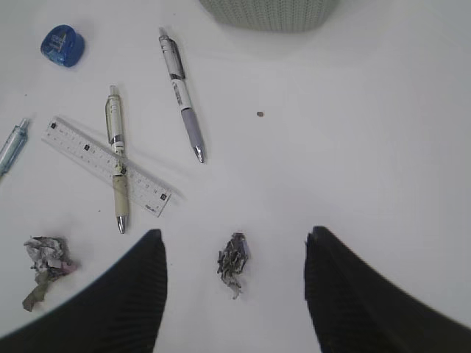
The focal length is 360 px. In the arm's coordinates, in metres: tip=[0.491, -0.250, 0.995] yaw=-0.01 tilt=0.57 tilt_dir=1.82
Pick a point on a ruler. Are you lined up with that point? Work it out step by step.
Ruler: at (148, 191)
Spot straight below the gripper: (266, 217)
Error right in the image: about -0.108 m
Error up in the image: about 0.025 m
Image right, in the arm's axes = (cos(yaw), sin(yaw)) = (cos(-0.01), sin(-0.01)) = (1.000, -0.010)
Image up, in the arm's axes = (-sin(yaw), cos(yaw)) = (0.010, 1.000)
Move = error right * image right + error up * image up = -0.108 * (1.000, -0.010) + 0.025 * (0.010, 1.000) = (-0.108, 0.026) m
Goal = tip + move = (0.491, -0.250) + (-0.108, 0.026) = (0.383, -0.224) m
Length of the move = sqrt((-0.108)^2 + 0.026^2) = 0.111 m
Lined up (within 0.02 m)? 0.111 >= 0.02, so no
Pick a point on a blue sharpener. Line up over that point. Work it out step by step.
Blue sharpener: at (62, 45)
Spot straight below the gripper: (266, 217)
Error right in the image: about -0.208 m
Error up in the image: about 0.177 m
Image right, in the arm's axes = (cos(yaw), sin(yaw)) = (cos(-0.01), sin(-0.01)) = (1.000, -0.010)
Image up, in the arm's axes = (-sin(yaw), cos(yaw)) = (0.010, 1.000)
Move = error right * image right + error up * image up = -0.208 * (1.000, -0.010) + 0.177 * (0.010, 1.000) = (-0.206, 0.179) m
Goal = tip + move = (0.491, -0.250) + (-0.206, 0.179) = (0.285, -0.071) m
Length of the move = sqrt((-0.206)^2 + 0.179^2) = 0.273 m
Lined up already (within 0.02 m)? 0.273 >= 0.02, so no
